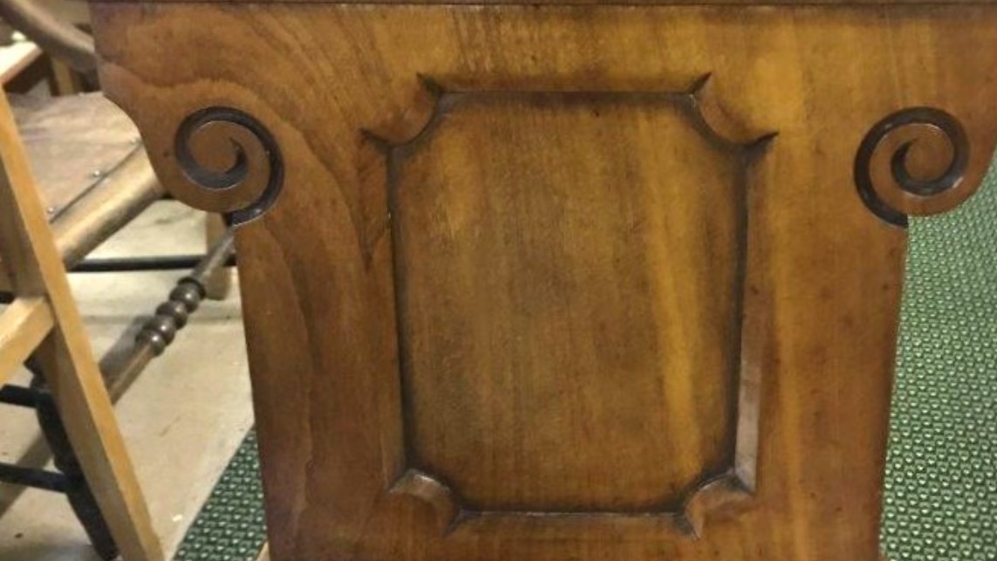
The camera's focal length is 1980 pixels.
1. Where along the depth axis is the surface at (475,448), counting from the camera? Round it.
Approximately 93 cm
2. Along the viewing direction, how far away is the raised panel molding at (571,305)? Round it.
Approximately 90 cm
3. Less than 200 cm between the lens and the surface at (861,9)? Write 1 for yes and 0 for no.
1
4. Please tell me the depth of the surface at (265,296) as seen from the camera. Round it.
Approximately 89 cm
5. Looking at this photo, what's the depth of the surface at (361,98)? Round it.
Approximately 85 cm
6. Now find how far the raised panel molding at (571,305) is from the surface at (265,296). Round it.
Approximately 14 cm
